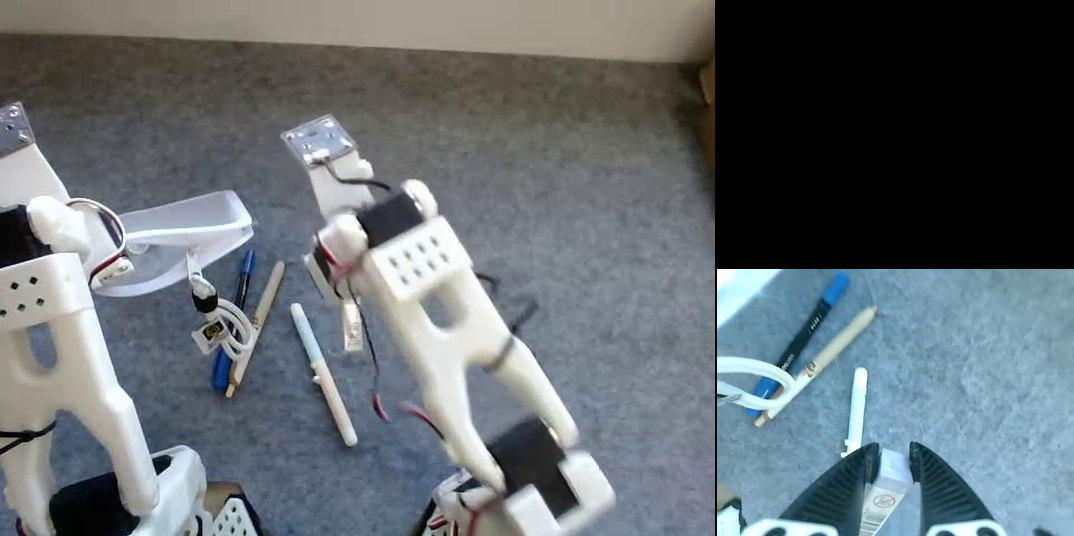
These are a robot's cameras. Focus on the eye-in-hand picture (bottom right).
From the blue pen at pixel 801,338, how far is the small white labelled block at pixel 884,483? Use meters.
0.142 m
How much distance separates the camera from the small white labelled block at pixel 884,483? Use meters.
0.119 m
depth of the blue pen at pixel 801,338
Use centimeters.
20.2 cm
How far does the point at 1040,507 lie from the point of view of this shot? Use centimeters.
23.1 cm
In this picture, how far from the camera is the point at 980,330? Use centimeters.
20.5 cm
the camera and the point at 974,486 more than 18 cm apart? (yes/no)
yes
